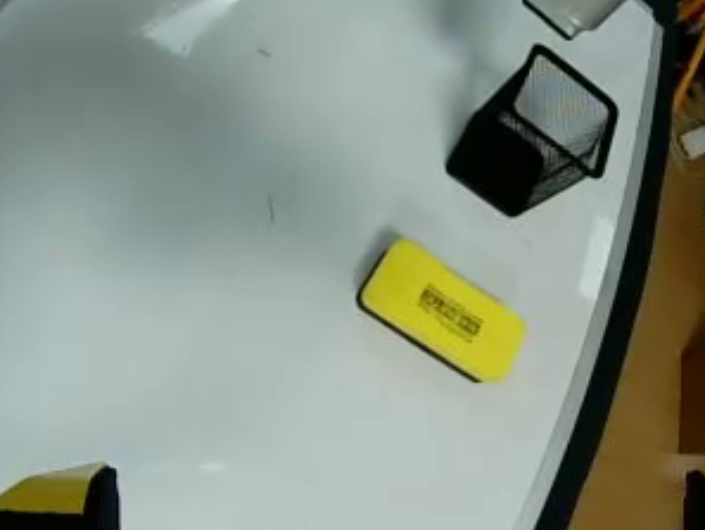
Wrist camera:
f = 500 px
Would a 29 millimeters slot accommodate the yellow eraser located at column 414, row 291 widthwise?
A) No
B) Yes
A
